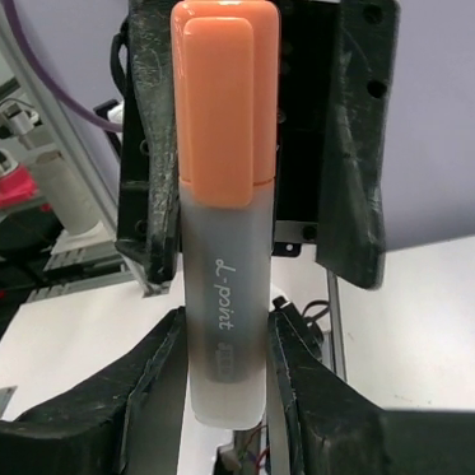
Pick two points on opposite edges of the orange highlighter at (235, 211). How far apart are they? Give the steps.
Actual span ≈ 2.3 cm
Edges: (181, 211), (273, 211)
Apparent span = 273 - 181 = 92 px
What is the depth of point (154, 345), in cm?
11.2
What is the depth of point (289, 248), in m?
0.21
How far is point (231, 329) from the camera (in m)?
0.14
